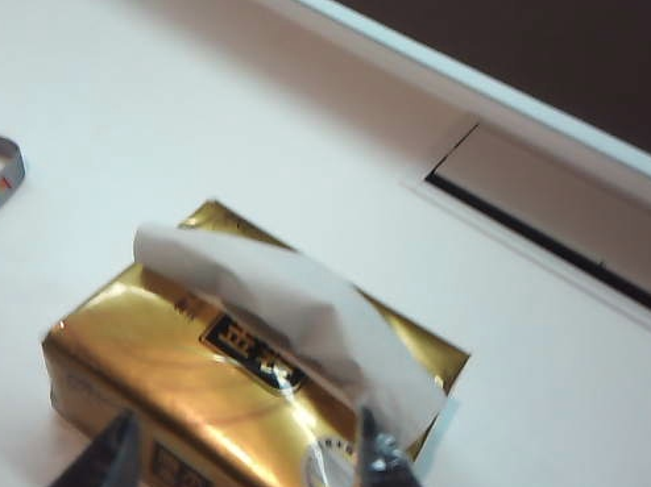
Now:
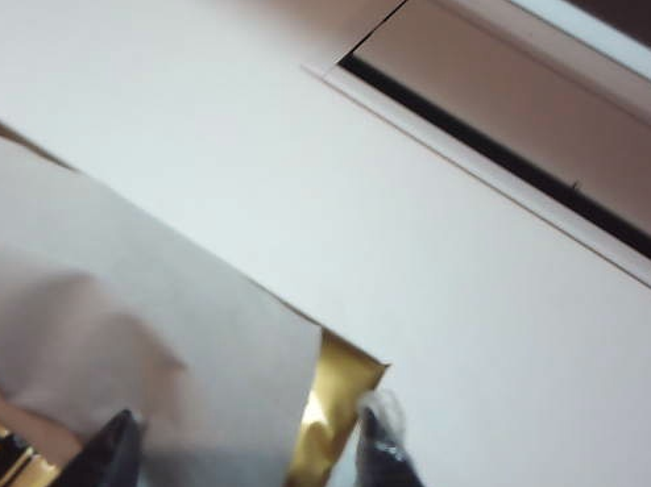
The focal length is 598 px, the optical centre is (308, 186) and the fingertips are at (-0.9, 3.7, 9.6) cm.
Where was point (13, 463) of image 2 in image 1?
[300, 379]
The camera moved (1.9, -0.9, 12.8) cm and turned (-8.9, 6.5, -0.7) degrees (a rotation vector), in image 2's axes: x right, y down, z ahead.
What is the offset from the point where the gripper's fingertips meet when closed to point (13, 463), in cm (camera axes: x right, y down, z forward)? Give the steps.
Match in image 1: (300, 379)
Lens distortion: small
Corrected for the turn = (300, 379) rotated by (8.9, -6.5, 0.7) degrees = (231, 281)
Parallax in x = 231 - 13 = 218 px
Pixels from centre = 231 - 308 = -77 px
Depth = (focal length × move right - pixels from centre × move ahead) / parallax = (598 × 1.9 - (-77) × 12.8) / 218 = (1136.2 - (-985.6)) / 218 = 2121.8 / 218 = 9.7 cm
Right of the camera = (x - centre x) × depth / focal length = (13 - 308) × 9.7 / 598 = -4.8 cm
Down from the camera = (y - centre y) × depth / focal length = (463 - 186) × 9.7 / 598 = 4.5 cm
From the fingertips = (right, down, depth) - fingertips = (-4.8, 4.5, 9.7) - (-0.9, 3.7, 9.6) = (-3.9, 0.8, 0.1) cm
Between the fingers? maybe
